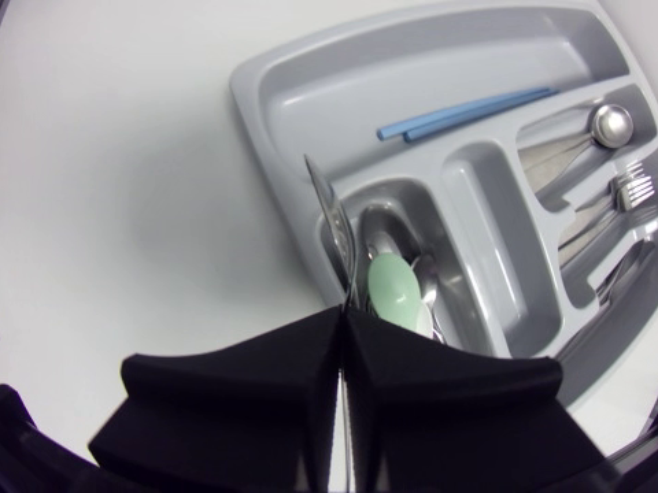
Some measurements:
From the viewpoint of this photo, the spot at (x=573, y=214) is 5.7 inches away.
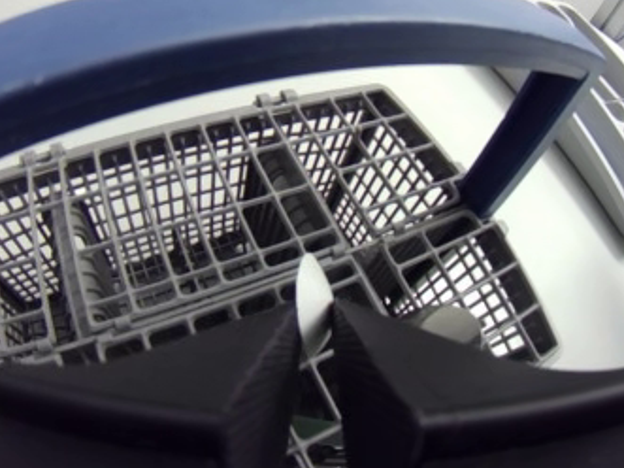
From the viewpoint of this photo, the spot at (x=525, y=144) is 5.0 inches away.
